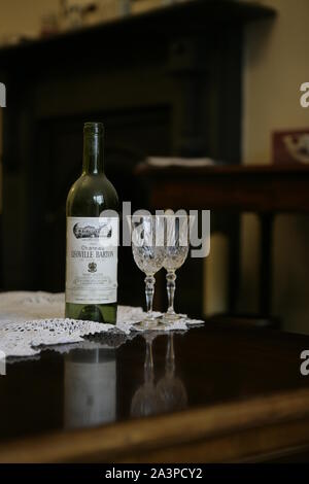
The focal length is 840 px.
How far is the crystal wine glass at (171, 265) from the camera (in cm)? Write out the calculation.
Endpoints: (177, 210), (174, 320)
True span ~ 15.1 cm
Apparent span = sqrt((177 - 174)**2 + (320 - 210)**2) = 110 px
Depth = focal length * true span / apparent span = 840 * 15.1 / 110 = 115.3 cm
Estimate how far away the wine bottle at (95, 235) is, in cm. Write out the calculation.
Endpoints: (93, 122), (91, 320)
True span ~ 26.1 cm
Apparent span = sqrt((93 - 91)**2 + (320 - 122)**2) = 198 px
Depth = focal length * true span / apparent span = 840 * 26.1 / 198 = 110.7 cm
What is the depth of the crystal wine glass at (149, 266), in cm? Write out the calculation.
Endpoints: (148, 212), (148, 330)
True span ~ 16.0 cm
Apparent span = 330 - 212 = 118 px
Depth = focal length * true span / apparent span = 840 * 16.0 / 118 = 113.9 cm
